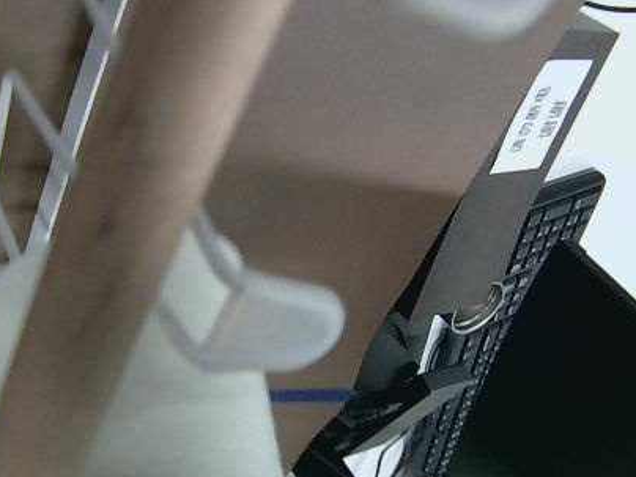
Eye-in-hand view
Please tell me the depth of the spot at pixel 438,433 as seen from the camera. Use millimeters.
814 mm
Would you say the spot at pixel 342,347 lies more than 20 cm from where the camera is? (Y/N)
Y
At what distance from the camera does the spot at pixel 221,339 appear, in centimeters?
12.4 cm
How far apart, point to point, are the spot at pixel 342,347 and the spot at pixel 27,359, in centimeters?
36.2 cm
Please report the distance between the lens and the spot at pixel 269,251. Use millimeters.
355 mm
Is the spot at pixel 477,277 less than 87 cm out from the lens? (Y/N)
Y
